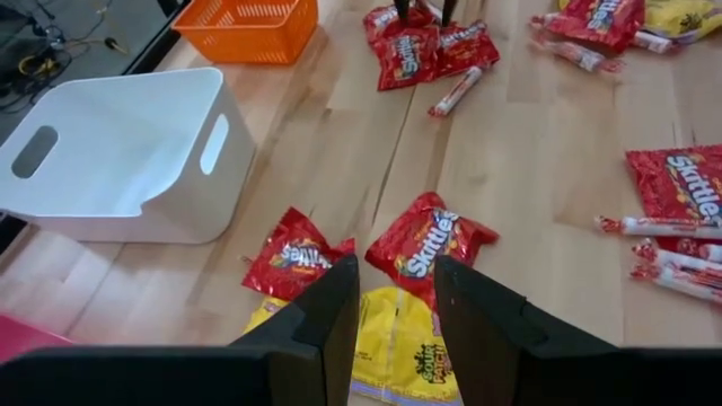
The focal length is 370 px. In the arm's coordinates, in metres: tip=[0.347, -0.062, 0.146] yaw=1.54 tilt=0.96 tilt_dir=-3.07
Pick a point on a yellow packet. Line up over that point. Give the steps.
Yellow packet: at (396, 350)
Where the gripper would land: (416, 367)
Offset right in the image ≈ -0.012 m
Offset up in the image ≈ 0.011 m
Image right, in the arm's axes = (cos(yaw), sin(yaw)) = (cos(1.54), sin(1.54)) = (0.031, 1.000)
Image up, in the arm's axes = (-sin(yaw), cos(yaw)) = (-1.000, 0.031)
Move = offset right × image right + offset up × image up = -0.012 × (0.031, 1.000) + 0.011 × (-1.000, 0.031) = (-0.011, -0.012) m
Target = tip + move = (0.347, -0.062) + (-0.011, -0.012) = (0.336, -0.074) m
Distance to move = √((-0.011)² + (-0.012)²) = 0.016 m
Lined up to begin with (within 0.02 m)? 0.016 < 0.02, so yes
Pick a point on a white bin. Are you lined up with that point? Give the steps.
White bin: at (113, 158)
Where the gripper would land: (416, 367)
Offset right in the image ≈ -0.305 m
Offset up in the image ≈ 0.216 m
Image right, in the arm's axes = (cos(yaw), sin(yaw)) = (cos(1.54), sin(1.54)) = (0.031, 1.000)
Image up, in the arm's axes = (-sin(yaw), cos(yaw)) = (-1.000, 0.031)
Move = offset right × image right + offset up × image up = -0.305 × (0.031, 1.000) + 0.216 × (-1.000, 0.031) = (-0.225, -0.298) m
Target = tip + move = (0.347, -0.062) + (-0.225, -0.298) = (0.122, -0.360) m
Distance to move = √((-0.225)² + (-0.298)²) = 0.373 m
Lined up (within 0.02 m)? 0.373 ≥ 0.02, so no
